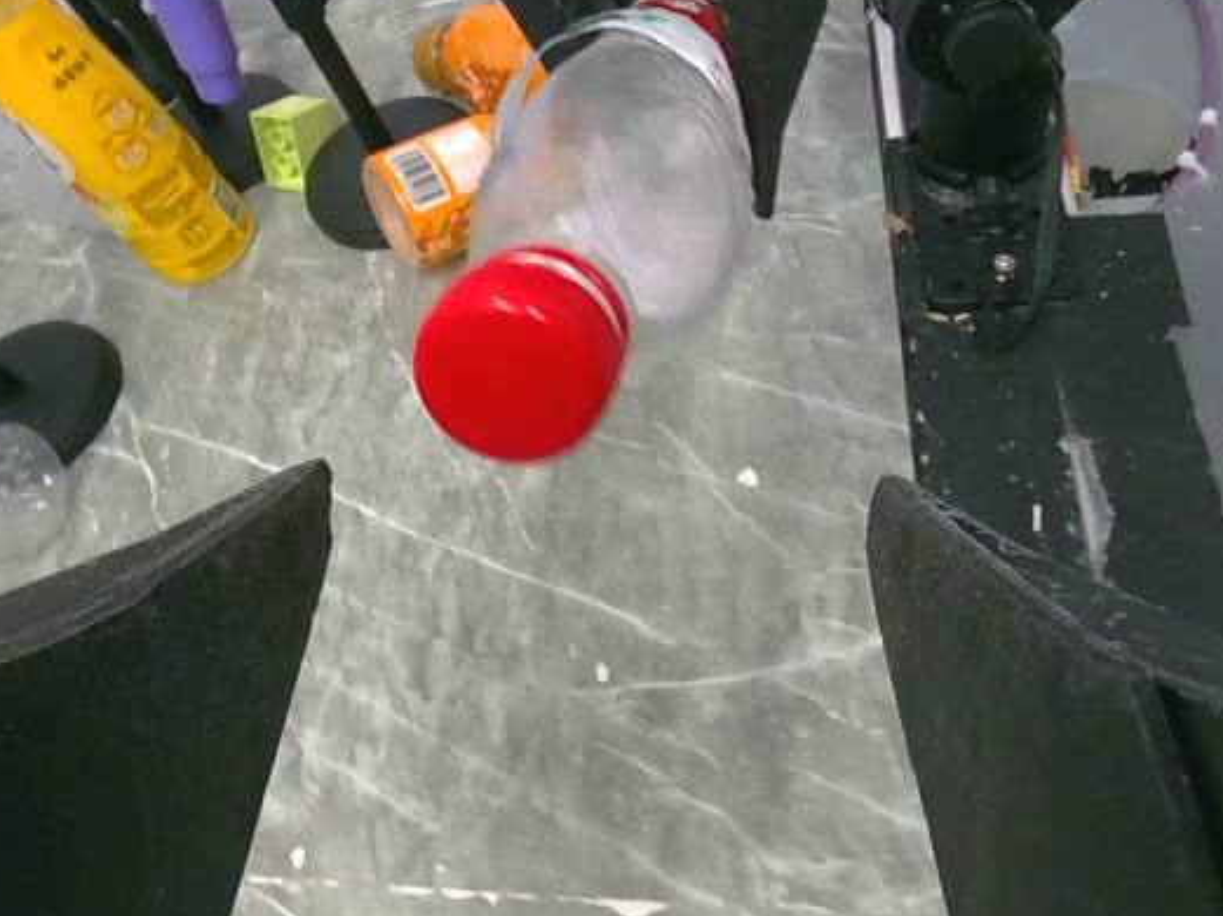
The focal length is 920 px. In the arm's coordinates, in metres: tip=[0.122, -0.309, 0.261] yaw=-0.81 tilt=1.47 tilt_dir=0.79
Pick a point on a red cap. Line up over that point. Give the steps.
Red cap: pixel (522, 351)
Going straight down, the gripper lands at: (761, 784)
Offset right in the picture ≈ -0.007 m
Offset up in the picture ≈ 0.013 m
Picture right, in the arm's axes = (cos(yaw), sin(yaw)) = (cos(-0.81), sin(-0.81)) = (0.689, -0.724)
Picture up, in the arm's axes = (-sin(yaw), cos(yaw)) = (0.724, 0.689)
Move = offset right · picture right + offset up · picture up = -0.007 · (0.689, -0.724) + 0.013 · (0.724, 0.689) = (0.005, 0.014) m
Goal = tip + move = (0.122, -0.309) + (0.005, 0.014) = (0.127, -0.295) m
Distance to move = √(0.005² + 0.014²) = 0.015 m
Lined up already (within 0.02 m)? 0.015 < 0.02, so yes
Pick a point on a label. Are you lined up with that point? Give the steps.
Label: pixel (421, 182)
Going straight down, the gripper lands at: (761, 784)
Offset right in the picture ≈ -0.145 m
Offset up in the picture ≈ 0.271 m
Picture right, in the arm's axes = (cos(yaw), sin(yaw)) = (cos(-0.81), sin(-0.81)) = (0.689, -0.724)
Picture up, in the arm's axes = (-sin(yaw), cos(yaw)) = (0.724, 0.689)
Move = offset right · picture right + offset up · picture up = -0.145 · (0.689, -0.724) + 0.271 · (0.724, 0.689) = (0.096, 0.292) m
Goal = tip + move = (0.122, -0.309) + (0.096, 0.292) = (0.218, -0.017) m
Distance to move = √(0.096² + 0.292²) = 0.307 m
Lined up (within 0.02 m)? 0.307 ≥ 0.02, so no
